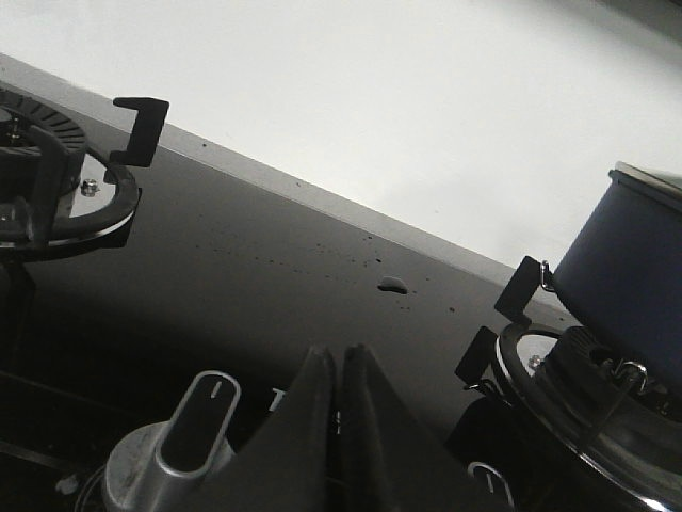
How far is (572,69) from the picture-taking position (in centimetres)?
53.2

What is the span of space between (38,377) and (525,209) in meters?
0.51

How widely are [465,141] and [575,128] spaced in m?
0.12

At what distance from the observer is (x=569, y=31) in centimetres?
51.9

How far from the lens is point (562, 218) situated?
592mm

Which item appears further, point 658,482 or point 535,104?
point 535,104

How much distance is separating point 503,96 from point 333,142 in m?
0.18

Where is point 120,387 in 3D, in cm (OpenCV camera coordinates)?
(-8.7, 6.0, 20.8)

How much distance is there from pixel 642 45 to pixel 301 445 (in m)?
0.59

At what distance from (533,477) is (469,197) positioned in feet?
1.17

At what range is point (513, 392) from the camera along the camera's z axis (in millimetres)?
335

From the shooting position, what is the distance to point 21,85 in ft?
1.53

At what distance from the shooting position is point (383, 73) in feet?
1.74

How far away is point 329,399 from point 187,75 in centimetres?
50.2

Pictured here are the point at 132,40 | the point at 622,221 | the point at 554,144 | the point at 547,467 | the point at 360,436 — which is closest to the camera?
the point at 360,436

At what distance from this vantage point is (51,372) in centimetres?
20.0

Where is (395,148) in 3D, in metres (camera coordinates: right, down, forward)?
(0.058, -0.092, 0.561)

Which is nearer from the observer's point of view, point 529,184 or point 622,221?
point 622,221

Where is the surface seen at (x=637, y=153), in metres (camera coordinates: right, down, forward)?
(0.315, -0.087, 0.565)

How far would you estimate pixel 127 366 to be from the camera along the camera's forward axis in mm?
219

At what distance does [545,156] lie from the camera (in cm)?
56.5

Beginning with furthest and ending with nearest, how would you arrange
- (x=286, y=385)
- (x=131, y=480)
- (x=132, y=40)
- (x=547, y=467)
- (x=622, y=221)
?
(x=132, y=40), (x=622, y=221), (x=547, y=467), (x=286, y=385), (x=131, y=480)
